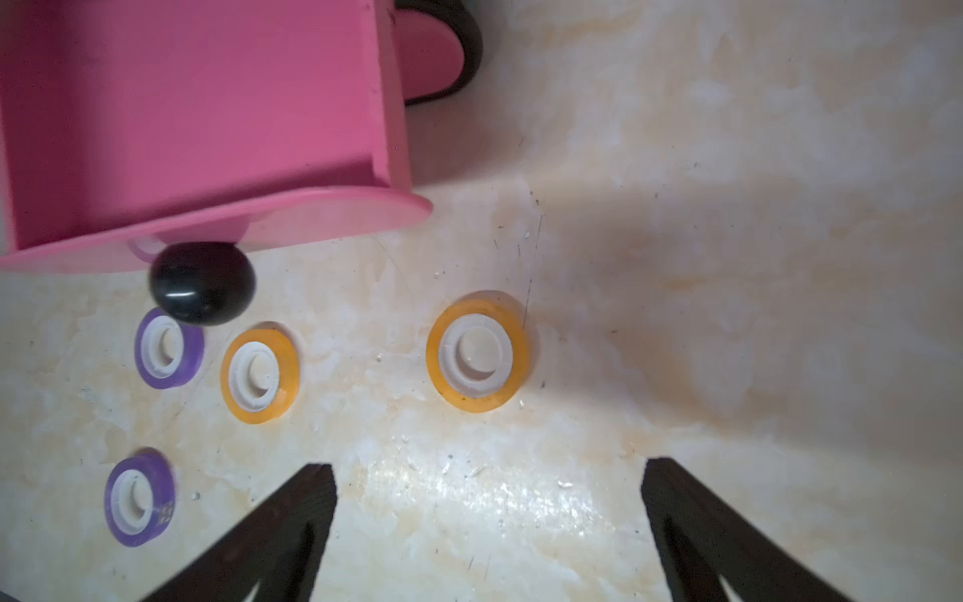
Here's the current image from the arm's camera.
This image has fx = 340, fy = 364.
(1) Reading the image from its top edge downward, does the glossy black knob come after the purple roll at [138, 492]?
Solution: no
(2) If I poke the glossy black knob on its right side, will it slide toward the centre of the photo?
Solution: no
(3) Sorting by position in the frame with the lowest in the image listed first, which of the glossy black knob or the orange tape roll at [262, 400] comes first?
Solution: the orange tape roll
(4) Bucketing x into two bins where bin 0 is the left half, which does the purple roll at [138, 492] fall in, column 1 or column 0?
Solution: column 0
